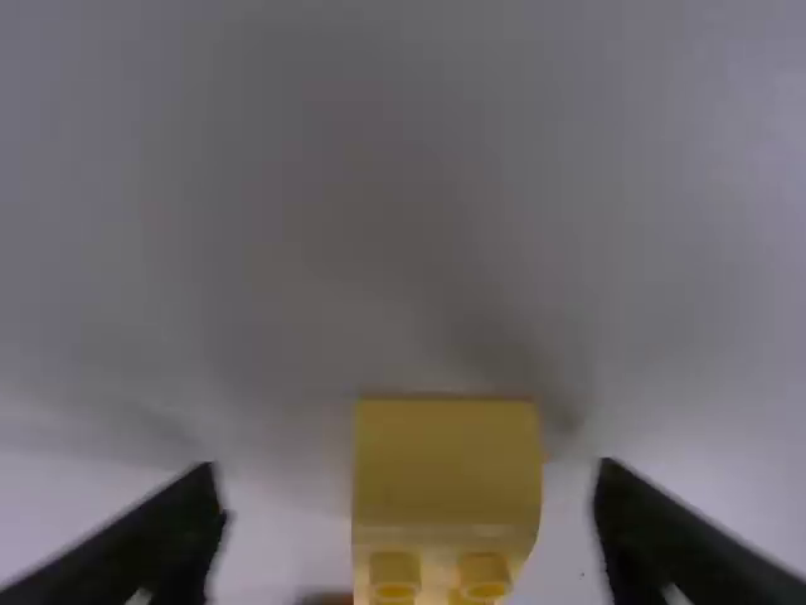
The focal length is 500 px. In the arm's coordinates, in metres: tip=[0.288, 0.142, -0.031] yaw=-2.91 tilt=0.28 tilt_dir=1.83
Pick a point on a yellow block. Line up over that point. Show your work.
Yellow block: at (447, 473)
Spot straight below the gripper: (408, 489)
Offset right in the picture: about 0.006 m
Offset up in the picture: about 0.014 m
Picture right, in the arm's axes = (cos(yaw), sin(yaw)) = (cos(-2.91), sin(-2.91)) = (-0.973, -0.230)
Picture up, in the arm's axes = (-sin(yaw), cos(yaw)) = (0.230, -0.973)
Move = offset right * picture right + offset up * picture up = 0.006 * (-0.973, -0.230) + 0.014 * (0.230, -0.973) = (-0.003, -0.015) m
New position = tip + move = (0.288, 0.142) + (-0.003, -0.015) = (0.285, 0.127) m
Distance to move = sqrt((-0.003)^2 + (-0.015)^2) = 0.015 m
Lined up before the move (within 0.02 m)? 0.015 < 0.02, so yes
